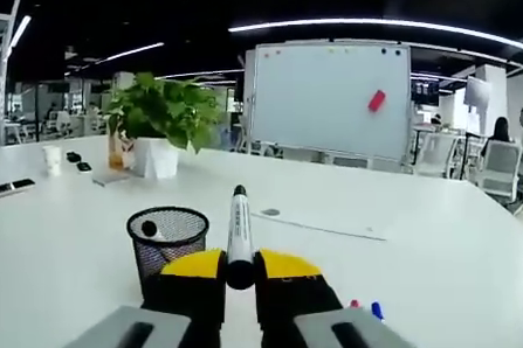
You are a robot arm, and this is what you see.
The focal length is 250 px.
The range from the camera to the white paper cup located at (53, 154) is 65.1cm.
